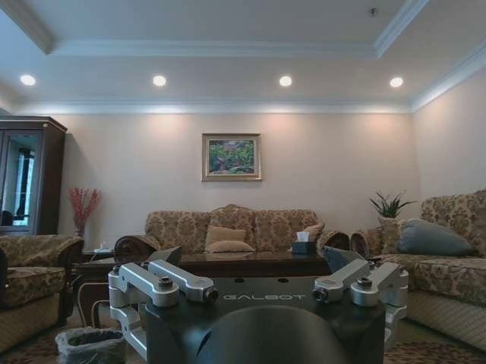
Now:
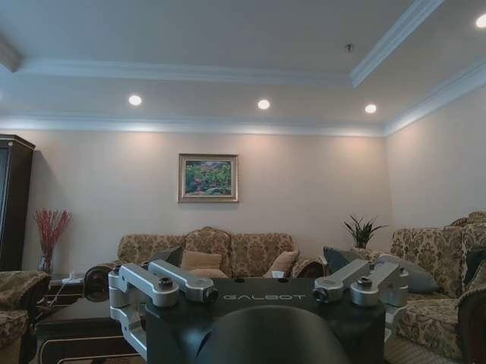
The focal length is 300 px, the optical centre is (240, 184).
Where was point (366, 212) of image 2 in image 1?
[393, 188]
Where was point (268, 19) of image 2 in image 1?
out of view
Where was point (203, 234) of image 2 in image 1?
[227, 211]
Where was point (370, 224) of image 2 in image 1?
[397, 200]
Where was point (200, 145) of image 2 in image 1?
[222, 125]
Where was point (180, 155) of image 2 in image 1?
[203, 135]
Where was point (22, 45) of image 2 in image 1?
[55, 26]
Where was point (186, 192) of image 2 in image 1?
[210, 171]
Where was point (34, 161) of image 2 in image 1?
[66, 143]
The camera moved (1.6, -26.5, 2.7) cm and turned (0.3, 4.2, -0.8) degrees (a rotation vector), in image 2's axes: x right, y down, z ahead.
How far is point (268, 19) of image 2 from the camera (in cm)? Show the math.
In image 1: out of view, so can't triangulate
Estimated depth ≈ 243.0 cm
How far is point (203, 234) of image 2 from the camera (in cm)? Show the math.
In image 1: (227, 211)
Lens distortion: small
With the camera's turn undone = (227, 211) rotated by (-0.3, -4.2, 0.8) degrees = (204, 212)
Shift in y = 212 − 234 = -22 px
Pixels from centre = 212 − 184 = 28 px
Depth = (focal length × move down − pixels from centre × move ahead) ÷ shift = (300 × (-26.5) − 28 × 2.7) ÷ (-22) = (-7950 − 75.6) ÷ (-22) = -8025.6 ÷ (-22) = 364.8 cm
